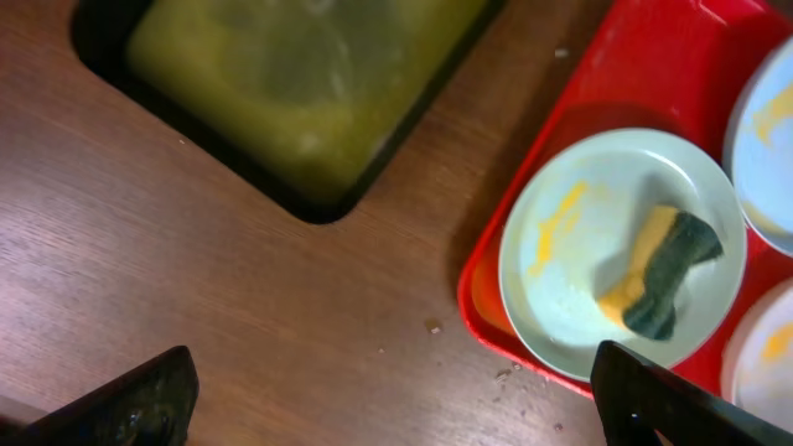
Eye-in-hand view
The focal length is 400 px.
the white plate near [639, 167] forward offset from the jaw tips along the gripper's pointing direction (cm)	22
the sponge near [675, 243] distance along gripper axis (cm)	18
TCP lateral offset to the white plate near [639, 167] (cm; count right as positive)	18
end effector lateral offset to the sponge (cm; positive means right)	20
